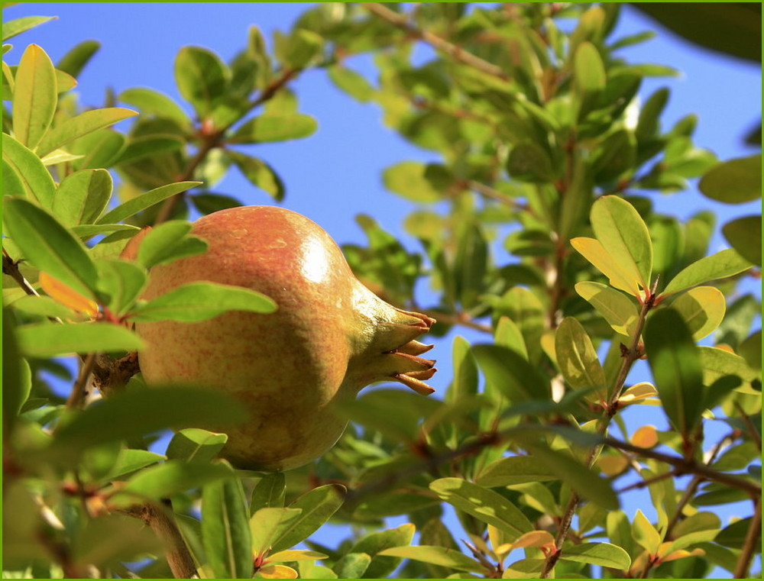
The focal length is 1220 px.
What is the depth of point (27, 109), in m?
0.405
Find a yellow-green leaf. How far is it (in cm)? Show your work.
Location: (33, 96)
Opposite edges: (29, 148), (37, 46)
Size in pixels = sqrt((37 - 29)**2 + (148 - 46)**2) = 102 px
Real size ~ 3.4 cm
Distance = focal length * real size / size in pixels = 1220 * 3.4 / 102 = 40.7 cm
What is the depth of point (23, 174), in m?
0.372
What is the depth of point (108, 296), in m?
0.321
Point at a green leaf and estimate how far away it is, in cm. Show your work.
Location: (147, 415)
Opposite edges: (57, 430), (239, 401)
Size in pixels = sqrt((239 - 57)**2 + (430 - 401)**2) = 184 px
Real size ~ 4.1 cm
Distance = focal length * real size / size in pixels = 1220 * 4.1 / 184 = 27.2 cm
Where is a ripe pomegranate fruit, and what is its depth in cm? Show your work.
Location: (283, 341)
Opposite edges: (175, 261), (432, 392)
Size in pixels = sqrt((432 - 175)**2 + (392 - 261)**2) = 288 px
Real size ~ 8.9 cm
Distance = focal length * real size / size in pixels = 1220 * 8.9 / 288 = 37.7 cm
